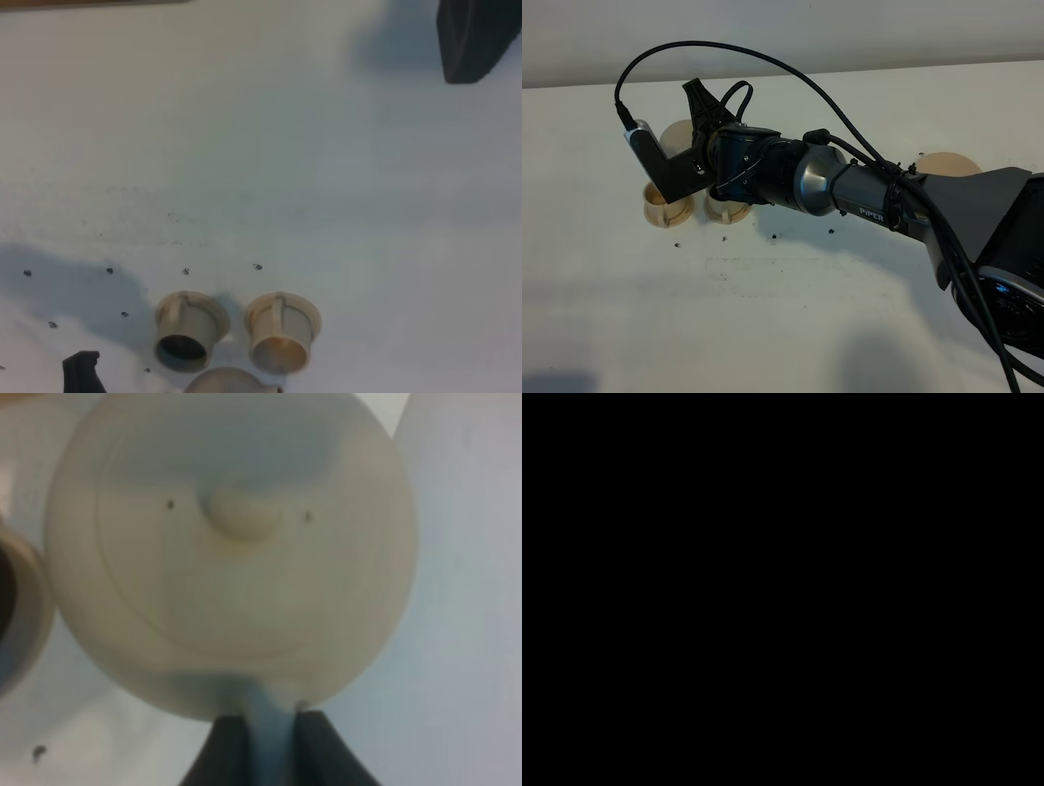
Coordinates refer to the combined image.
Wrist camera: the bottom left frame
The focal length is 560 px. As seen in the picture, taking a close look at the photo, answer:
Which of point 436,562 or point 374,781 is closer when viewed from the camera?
point 374,781

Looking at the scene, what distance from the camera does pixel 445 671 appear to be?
378mm

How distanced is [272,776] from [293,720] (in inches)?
0.45

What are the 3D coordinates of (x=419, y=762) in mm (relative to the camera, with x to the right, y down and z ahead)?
(105, 115, 379)

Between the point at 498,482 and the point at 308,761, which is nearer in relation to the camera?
the point at 308,761

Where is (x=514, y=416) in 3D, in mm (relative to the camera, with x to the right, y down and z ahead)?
(162, -111, 371)

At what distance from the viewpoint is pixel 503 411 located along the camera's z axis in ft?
1.229

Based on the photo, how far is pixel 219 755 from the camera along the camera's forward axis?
0.316ft

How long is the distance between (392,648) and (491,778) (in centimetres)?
10.0

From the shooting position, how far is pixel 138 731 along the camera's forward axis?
266 mm

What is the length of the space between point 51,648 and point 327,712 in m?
0.251

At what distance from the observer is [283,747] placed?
0.108 meters

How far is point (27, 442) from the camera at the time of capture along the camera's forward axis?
171mm

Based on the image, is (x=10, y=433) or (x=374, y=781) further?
(x=10, y=433)

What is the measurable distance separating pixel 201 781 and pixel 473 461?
1.142 feet

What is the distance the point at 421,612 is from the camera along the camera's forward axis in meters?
0.388

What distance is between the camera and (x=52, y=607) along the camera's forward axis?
0.147 m

